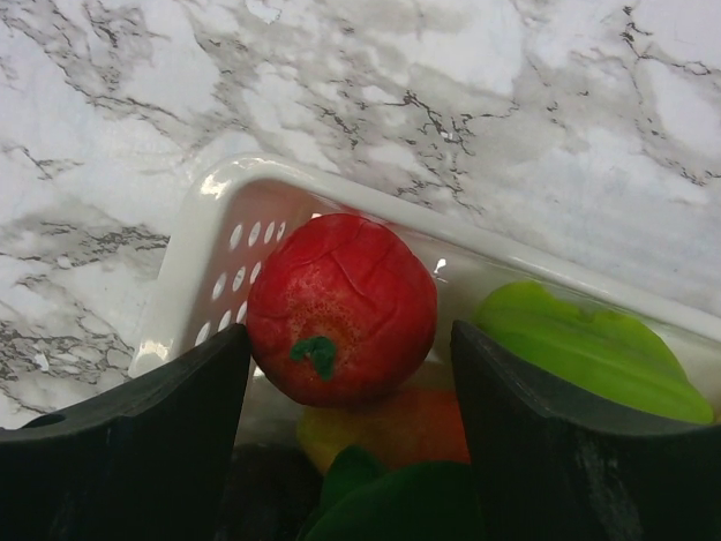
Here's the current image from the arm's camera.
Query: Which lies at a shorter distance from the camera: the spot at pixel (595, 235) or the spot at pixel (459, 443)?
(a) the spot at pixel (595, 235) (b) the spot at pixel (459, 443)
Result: b
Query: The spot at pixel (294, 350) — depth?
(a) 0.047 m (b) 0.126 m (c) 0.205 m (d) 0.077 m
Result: b
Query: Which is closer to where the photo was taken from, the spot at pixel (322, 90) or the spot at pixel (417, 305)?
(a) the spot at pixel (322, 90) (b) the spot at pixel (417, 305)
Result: b
